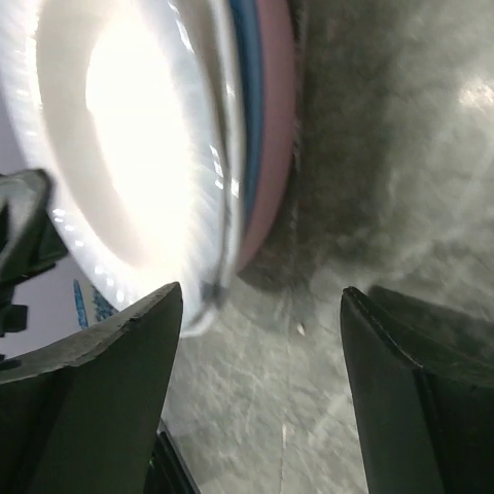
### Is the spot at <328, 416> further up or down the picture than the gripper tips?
Down

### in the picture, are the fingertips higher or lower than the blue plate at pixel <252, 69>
Lower

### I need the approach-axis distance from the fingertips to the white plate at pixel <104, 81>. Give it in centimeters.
Approximately 11.1 centimeters

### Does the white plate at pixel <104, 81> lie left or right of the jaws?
Left

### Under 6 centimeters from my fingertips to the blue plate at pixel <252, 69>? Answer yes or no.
No

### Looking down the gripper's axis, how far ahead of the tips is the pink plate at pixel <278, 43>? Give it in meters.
Approximately 0.050 meters

